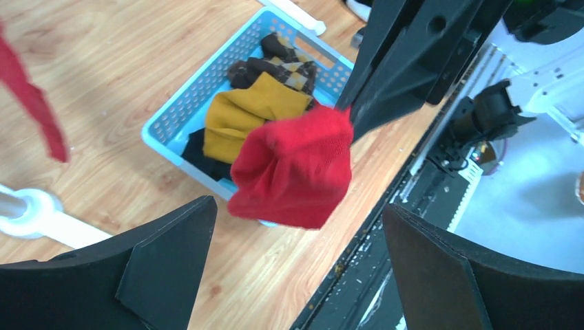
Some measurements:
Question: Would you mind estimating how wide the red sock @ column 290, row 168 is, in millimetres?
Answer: Approximately 63 mm

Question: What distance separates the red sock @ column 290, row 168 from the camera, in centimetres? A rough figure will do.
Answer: Approximately 15 cm

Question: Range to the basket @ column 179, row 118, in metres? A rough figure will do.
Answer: Approximately 0.43 m

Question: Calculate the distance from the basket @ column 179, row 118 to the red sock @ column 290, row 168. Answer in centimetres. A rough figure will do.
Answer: Approximately 33 cm

